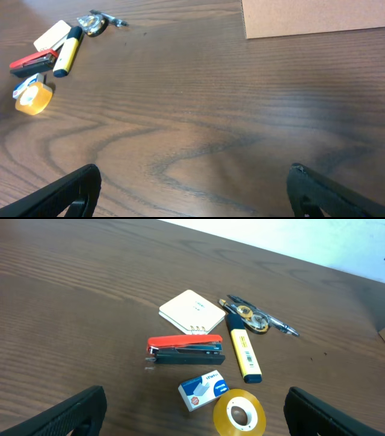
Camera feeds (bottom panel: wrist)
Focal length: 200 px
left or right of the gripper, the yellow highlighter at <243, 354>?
right

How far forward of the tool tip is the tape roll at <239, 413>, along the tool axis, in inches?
3.3

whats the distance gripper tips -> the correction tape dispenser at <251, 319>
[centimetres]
25.8

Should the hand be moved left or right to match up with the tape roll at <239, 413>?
right

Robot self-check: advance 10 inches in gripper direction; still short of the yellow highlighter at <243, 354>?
no

